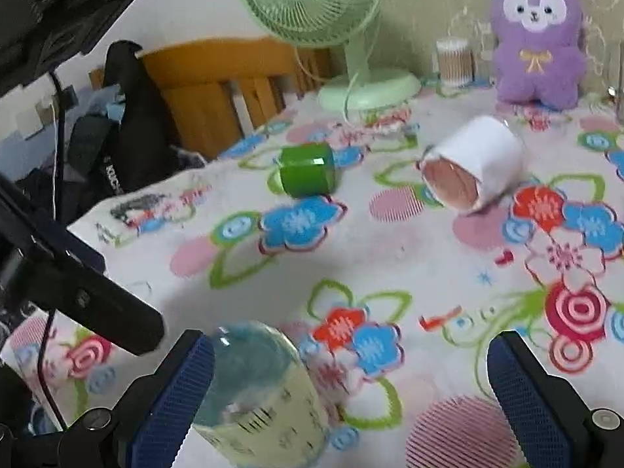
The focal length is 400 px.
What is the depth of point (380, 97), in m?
0.59
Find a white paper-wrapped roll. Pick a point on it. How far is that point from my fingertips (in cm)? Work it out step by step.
Where the fingertips would meet: pixel (354, 340), depth ≈ 12.9 cm
White paper-wrapped roll: pixel (478, 162), depth ≈ 31.5 cm
Forward = object depth − fingertip depth = 31.5 − 12.9 = 18.6 cm
Right of the fingertips ≈ 10.3 cm
Down from the fingertips ≈ -9.2 cm
Total distance = √(forward² + right² + down²) = √(18.6² + 10.3² + (-9.2)²) = 23.2 cm
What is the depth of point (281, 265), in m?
0.34
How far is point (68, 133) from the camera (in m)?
1.06
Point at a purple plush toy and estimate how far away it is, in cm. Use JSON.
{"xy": [536, 10], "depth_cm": 45.0}
